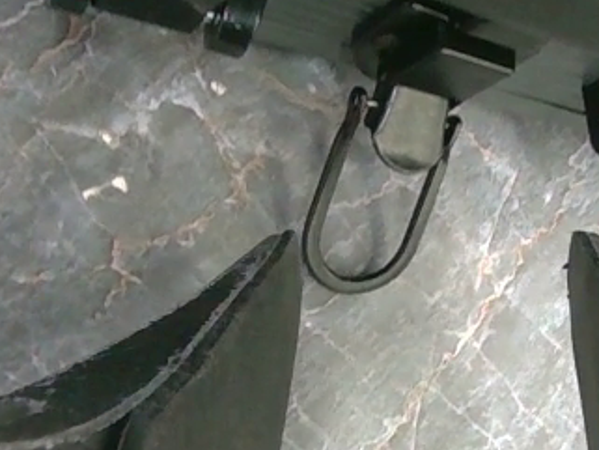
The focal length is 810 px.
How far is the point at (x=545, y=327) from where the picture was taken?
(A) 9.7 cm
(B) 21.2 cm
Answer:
(B)
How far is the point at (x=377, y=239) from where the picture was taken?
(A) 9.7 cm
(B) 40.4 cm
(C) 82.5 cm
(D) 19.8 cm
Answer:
(D)
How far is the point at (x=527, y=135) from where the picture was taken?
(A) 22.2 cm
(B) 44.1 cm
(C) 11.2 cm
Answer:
(A)
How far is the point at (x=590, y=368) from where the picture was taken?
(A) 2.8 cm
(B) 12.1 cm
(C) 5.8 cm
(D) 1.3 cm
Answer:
(B)
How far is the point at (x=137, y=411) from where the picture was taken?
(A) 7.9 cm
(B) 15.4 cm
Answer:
(A)
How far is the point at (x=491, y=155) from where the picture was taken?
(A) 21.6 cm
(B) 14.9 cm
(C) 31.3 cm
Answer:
(A)
